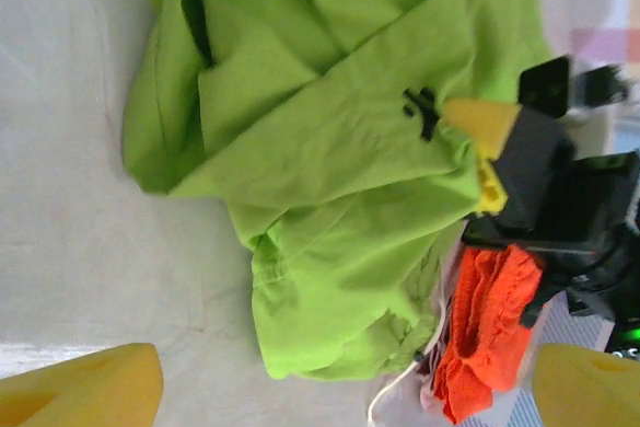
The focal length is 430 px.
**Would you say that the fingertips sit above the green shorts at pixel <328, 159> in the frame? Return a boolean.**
false

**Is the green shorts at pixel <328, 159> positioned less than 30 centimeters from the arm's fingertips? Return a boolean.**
true

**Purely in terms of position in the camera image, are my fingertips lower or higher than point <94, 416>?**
higher

